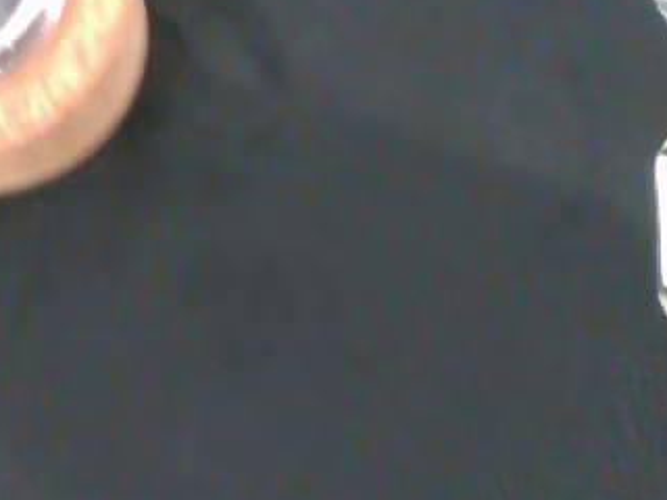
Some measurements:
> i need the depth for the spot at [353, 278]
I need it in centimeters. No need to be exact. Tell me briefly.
Somewhere near 29 cm.
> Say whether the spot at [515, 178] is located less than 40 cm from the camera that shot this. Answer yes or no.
Yes
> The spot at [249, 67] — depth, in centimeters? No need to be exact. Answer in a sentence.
It's about 31 cm away.
